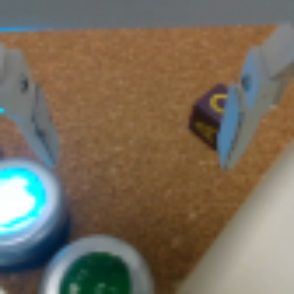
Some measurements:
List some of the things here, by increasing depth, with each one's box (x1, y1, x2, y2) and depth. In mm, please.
green and white jar: [38, 234, 154, 294]; 212 mm
purple letter cube: [189, 84, 228, 150]; 298 mm

